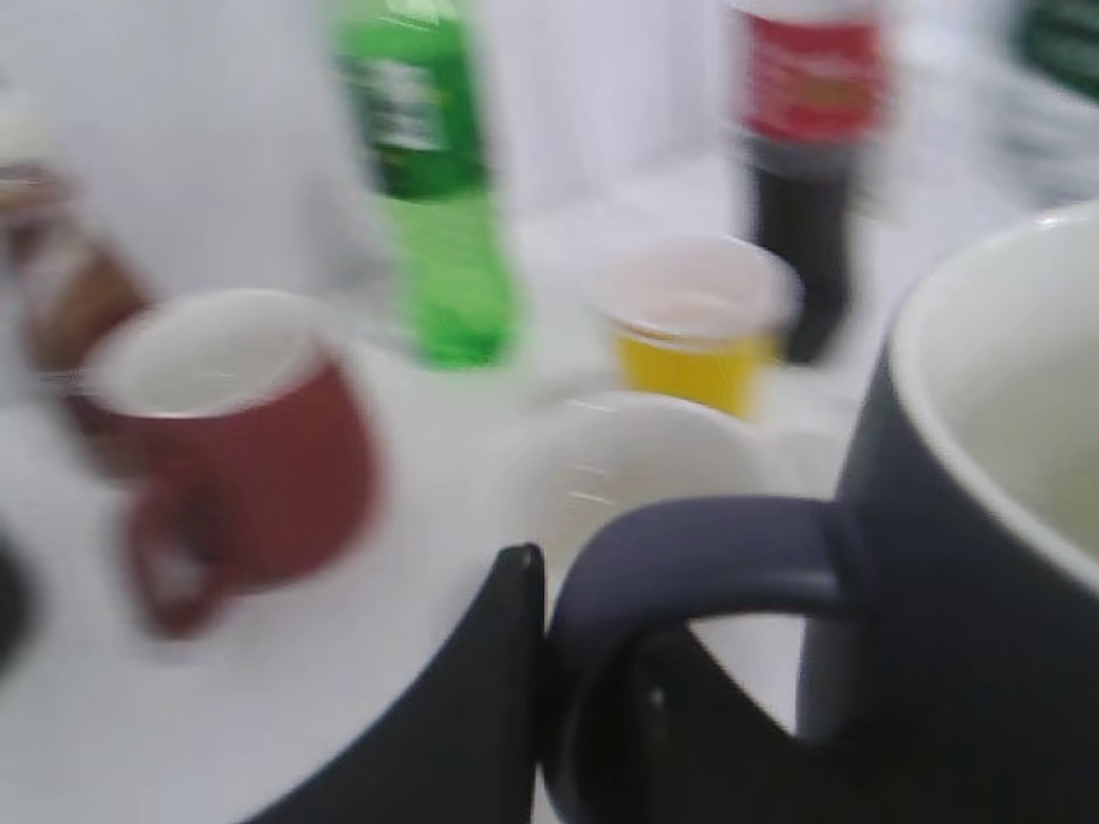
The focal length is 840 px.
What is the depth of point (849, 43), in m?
0.326
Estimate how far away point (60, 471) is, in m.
0.385
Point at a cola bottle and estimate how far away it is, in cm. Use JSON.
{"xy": [814, 52], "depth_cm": 33.0}
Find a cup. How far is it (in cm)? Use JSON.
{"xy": [224, 373], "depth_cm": 32.8}
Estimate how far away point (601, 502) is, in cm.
26.8
